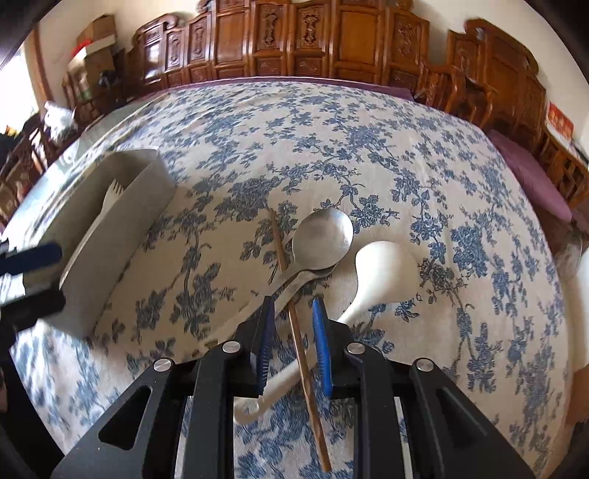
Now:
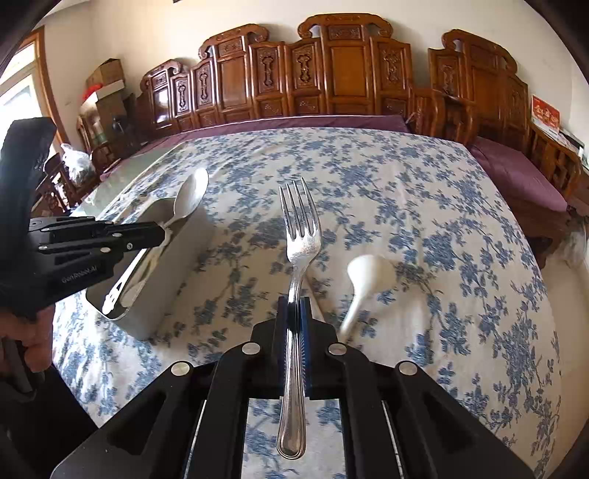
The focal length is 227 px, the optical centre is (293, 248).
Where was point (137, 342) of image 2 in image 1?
[75, 341]
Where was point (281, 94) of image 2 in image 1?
[281, 52]
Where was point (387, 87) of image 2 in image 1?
[398, 59]
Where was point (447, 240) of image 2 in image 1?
[477, 236]
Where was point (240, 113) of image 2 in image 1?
[233, 69]
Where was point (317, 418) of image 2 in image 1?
[299, 477]
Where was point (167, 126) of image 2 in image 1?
[155, 81]
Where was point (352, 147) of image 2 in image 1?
[359, 107]
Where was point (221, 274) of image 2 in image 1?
[175, 254]
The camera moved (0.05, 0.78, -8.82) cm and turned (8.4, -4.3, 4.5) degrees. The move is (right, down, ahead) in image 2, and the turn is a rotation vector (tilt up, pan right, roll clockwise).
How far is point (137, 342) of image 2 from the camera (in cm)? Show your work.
Match in image 1: (75, 341)
Lens distortion: too large to triangulate
Depth ≈ 21.4 cm
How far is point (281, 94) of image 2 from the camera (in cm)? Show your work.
Match in image 1: (281, 52)
Lens distortion: too large to triangulate
Depth ≈ 109.9 cm
